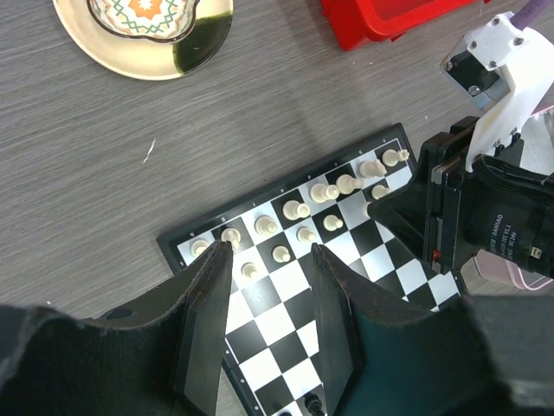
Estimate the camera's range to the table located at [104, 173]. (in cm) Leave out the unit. 30
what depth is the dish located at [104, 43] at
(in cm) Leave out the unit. 29
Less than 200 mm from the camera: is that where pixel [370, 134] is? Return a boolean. False
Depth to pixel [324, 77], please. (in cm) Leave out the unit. 36
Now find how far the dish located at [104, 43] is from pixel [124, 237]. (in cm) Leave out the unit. 17
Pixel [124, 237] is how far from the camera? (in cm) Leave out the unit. 31
